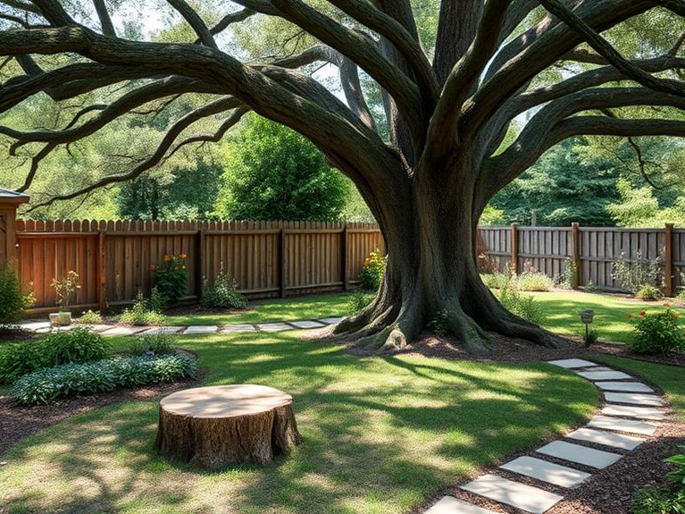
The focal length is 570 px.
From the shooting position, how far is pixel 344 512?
120 inches

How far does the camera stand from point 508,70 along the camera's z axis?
19.5 ft

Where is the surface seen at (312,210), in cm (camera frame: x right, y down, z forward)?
(-93, -141, 1712)

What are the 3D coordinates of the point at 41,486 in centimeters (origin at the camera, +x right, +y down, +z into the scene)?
(-183, 140, 337)

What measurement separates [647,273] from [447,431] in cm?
1146

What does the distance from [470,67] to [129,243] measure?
812 cm

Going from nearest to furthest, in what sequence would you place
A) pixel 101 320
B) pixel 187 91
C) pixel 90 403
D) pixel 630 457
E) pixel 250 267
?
pixel 630 457 → pixel 90 403 → pixel 187 91 → pixel 101 320 → pixel 250 267

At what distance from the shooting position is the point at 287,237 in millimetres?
14141

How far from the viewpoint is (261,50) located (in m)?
12.6

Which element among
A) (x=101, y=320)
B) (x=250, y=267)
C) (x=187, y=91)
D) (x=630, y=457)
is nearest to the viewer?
(x=630, y=457)

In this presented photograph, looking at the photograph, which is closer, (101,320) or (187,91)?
(187,91)

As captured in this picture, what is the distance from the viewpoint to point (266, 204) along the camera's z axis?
17.1 metres

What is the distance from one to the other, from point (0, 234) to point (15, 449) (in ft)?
21.1

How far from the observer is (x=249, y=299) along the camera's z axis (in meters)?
13.4

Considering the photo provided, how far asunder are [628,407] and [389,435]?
240cm

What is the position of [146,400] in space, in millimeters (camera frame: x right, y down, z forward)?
(-1861, 1352, 5277)

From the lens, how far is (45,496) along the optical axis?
127 inches

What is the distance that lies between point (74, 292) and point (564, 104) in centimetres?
917

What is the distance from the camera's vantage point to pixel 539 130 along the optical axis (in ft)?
27.9

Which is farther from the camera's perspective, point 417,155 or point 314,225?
point 314,225

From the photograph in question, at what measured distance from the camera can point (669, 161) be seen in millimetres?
12706

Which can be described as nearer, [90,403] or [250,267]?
[90,403]

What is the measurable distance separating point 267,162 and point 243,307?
6309 millimetres
